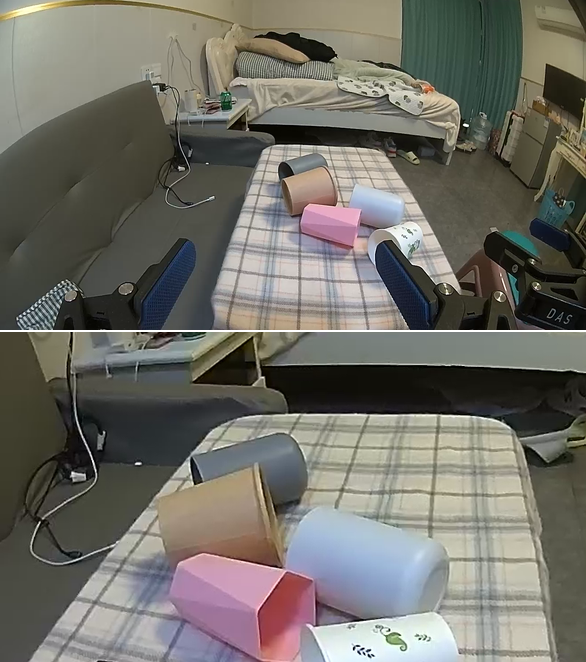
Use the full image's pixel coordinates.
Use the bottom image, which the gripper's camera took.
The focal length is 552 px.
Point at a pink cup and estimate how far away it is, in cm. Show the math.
Location: (239, 602)
Edges: (231, 647), (252, 563)
Span in the image = √((252 - 231)² + (647 - 563)²) = 87 px
Real span ≈ 6.0 cm
Distance from the camera = focal length × real span / span in the image = 552 × 6.0 / 87 = 38.1 cm
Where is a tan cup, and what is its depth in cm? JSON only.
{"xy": [213, 522], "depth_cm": 41.9}
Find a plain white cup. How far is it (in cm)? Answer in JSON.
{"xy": [364, 560], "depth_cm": 37.0}
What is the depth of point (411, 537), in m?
0.381
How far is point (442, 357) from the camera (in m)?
1.672
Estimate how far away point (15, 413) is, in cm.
94.7
